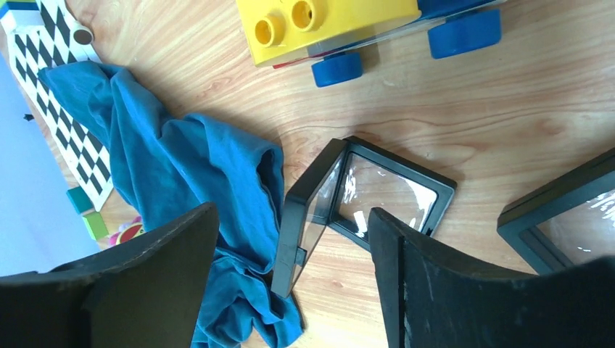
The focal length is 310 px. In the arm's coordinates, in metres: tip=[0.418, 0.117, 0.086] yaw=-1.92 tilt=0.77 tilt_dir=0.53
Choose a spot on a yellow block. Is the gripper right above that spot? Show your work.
Yellow block: at (291, 27)
Spot straight below the gripper: (292, 209)
Offset right in the image: about 0.017 m
Offset up in the image: about 0.079 m
Image right, in the arm's axes = (cos(yaw), sin(yaw)) = (cos(-1.92), sin(-1.92)) = (-0.342, -0.940)
Image up, in the arm's axes = (-sin(yaw), cos(yaw)) = (0.940, -0.342)
Move = offset right * image right + offset up * image up = 0.017 * (-0.342, -0.940) + 0.079 * (0.940, -0.342) = (0.068, -0.043) m
New position = tip + move = (0.418, 0.117) + (0.068, -0.043) = (0.486, 0.074) m
Distance to move = sqrt(0.068^2 + (-0.043)^2) = 0.080 m
Lined up (within 0.02 m)? 0.080 >= 0.02, so no
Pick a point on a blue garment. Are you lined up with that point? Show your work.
Blue garment: at (188, 162)
Spot straight below the gripper: (292, 209)
Offset right in the image: about -0.148 m
Offset up in the image: about -0.023 m (as if seen from straight overhead; perspective puts the point's pixel above the landing spot)
Image right, in the arm's axes = (cos(yaw), sin(yaw)) = (cos(-1.92), sin(-1.92)) = (-0.342, -0.940)
Image up, in the arm's axes = (-sin(yaw), cos(yaw)) = (0.940, -0.342)
Move = offset right * image right + offset up * image up = -0.148 * (-0.342, -0.940) + (-0.023) * (0.940, -0.342) = (0.029, 0.147) m
New position = tip + move = (0.418, 0.117) + (0.029, 0.147) = (0.447, 0.264) m
Distance to move = sqrt(0.029^2 + 0.147^2) = 0.150 m
Lined up (within 0.02 m)? 0.150 >= 0.02, so no
